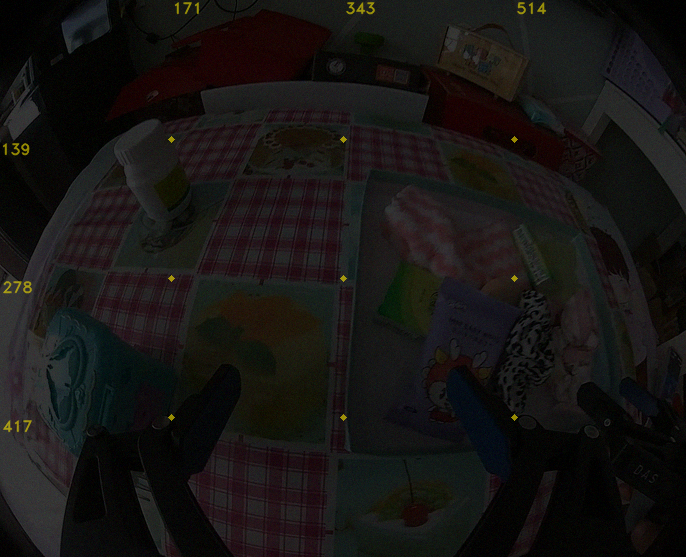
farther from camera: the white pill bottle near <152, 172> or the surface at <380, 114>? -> the surface at <380, 114>
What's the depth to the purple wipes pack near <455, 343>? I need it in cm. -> approx. 15.0 cm
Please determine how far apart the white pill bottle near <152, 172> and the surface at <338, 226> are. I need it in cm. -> approx. 18.1 cm
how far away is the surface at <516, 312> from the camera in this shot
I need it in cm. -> approx. 15.1 cm
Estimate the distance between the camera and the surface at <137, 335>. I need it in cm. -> approx. 17.3 cm
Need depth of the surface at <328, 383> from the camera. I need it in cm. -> approx. 17.1 cm
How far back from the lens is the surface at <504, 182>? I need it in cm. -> approx. 29.1 cm
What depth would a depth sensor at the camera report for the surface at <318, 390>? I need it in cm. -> approx. 16.9 cm
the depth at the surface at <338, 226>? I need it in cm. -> approx. 23.0 cm
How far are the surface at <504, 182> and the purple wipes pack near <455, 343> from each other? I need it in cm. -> approx. 28.1 cm
